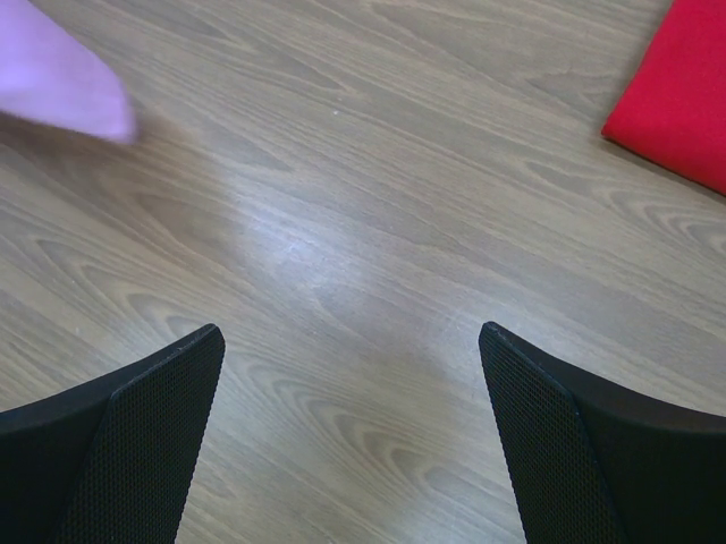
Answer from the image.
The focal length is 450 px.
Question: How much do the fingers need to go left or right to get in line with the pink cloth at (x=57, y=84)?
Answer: Left: 18.3 cm.

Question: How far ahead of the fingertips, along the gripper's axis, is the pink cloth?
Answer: 18.5 cm.

